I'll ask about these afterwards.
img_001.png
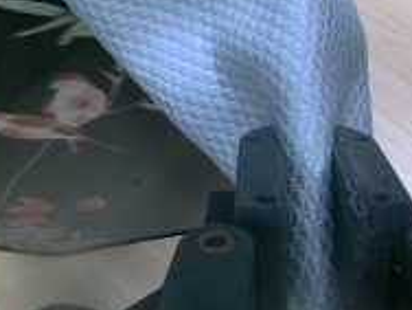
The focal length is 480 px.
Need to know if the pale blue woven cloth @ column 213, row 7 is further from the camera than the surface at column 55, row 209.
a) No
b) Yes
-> a) No
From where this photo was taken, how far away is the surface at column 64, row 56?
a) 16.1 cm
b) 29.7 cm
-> a) 16.1 cm
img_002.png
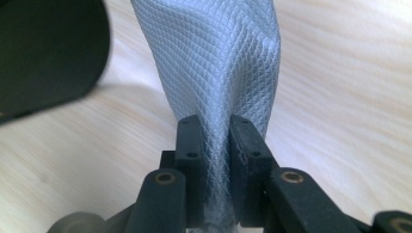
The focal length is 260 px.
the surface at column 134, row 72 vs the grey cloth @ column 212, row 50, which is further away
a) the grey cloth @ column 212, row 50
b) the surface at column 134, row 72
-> b) the surface at column 134, row 72
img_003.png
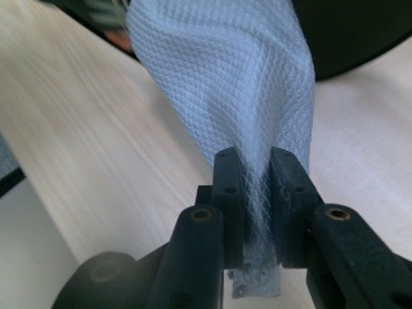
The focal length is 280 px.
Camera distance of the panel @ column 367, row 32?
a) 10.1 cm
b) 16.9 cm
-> b) 16.9 cm
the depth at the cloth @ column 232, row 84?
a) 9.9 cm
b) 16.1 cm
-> a) 9.9 cm
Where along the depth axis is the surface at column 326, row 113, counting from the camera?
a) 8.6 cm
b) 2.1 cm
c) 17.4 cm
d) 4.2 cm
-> c) 17.4 cm
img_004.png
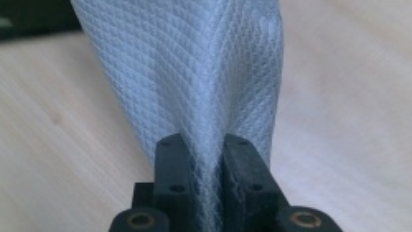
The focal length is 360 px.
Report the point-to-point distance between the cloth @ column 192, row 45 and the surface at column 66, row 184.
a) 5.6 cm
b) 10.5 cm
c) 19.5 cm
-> b) 10.5 cm
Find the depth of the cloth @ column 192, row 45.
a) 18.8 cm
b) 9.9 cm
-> b) 9.9 cm
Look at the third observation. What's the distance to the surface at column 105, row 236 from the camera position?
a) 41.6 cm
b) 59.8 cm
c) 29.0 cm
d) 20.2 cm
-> d) 20.2 cm
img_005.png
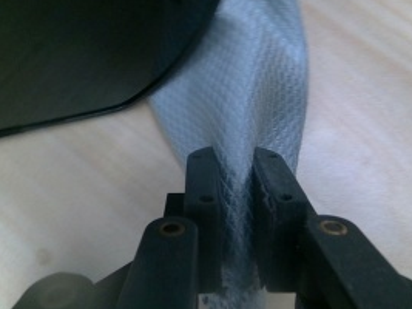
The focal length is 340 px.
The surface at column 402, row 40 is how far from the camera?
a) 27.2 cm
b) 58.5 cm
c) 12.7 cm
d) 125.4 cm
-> c) 12.7 cm
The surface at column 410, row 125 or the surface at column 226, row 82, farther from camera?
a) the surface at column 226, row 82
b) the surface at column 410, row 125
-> b) the surface at column 410, row 125
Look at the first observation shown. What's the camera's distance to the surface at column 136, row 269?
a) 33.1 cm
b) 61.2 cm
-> a) 33.1 cm
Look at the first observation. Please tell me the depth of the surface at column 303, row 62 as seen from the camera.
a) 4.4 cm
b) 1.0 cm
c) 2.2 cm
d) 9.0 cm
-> d) 9.0 cm
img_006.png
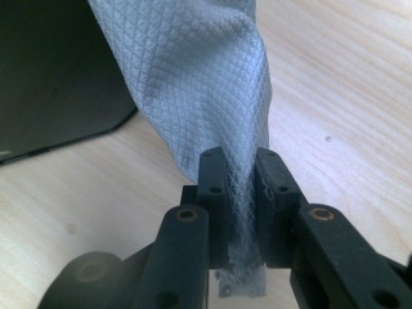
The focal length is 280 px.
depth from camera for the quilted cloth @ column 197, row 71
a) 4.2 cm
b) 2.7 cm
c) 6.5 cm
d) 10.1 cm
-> d) 10.1 cm
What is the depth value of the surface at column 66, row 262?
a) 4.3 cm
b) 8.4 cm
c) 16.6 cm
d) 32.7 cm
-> c) 16.6 cm
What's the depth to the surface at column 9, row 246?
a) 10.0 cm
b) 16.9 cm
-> b) 16.9 cm
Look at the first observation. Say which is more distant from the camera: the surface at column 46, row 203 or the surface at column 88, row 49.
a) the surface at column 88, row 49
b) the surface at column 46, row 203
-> b) the surface at column 46, row 203
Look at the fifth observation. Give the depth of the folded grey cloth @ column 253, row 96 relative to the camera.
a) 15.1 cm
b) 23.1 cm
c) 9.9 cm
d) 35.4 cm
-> c) 9.9 cm
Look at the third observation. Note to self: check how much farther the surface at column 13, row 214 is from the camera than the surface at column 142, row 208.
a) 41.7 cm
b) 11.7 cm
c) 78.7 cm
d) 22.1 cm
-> b) 11.7 cm
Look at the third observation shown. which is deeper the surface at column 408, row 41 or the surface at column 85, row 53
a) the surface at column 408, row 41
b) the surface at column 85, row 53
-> b) the surface at column 85, row 53
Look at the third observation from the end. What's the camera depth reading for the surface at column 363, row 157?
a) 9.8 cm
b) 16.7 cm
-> b) 16.7 cm
